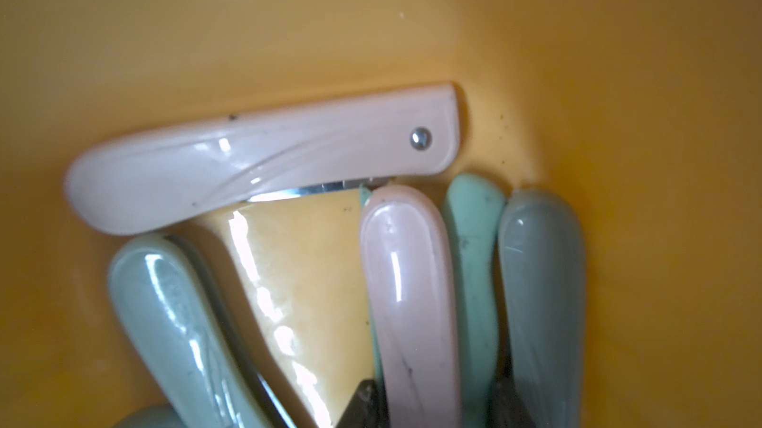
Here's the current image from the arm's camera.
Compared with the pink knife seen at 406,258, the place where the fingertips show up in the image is lower.
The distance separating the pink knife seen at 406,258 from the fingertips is 1.8 inches.
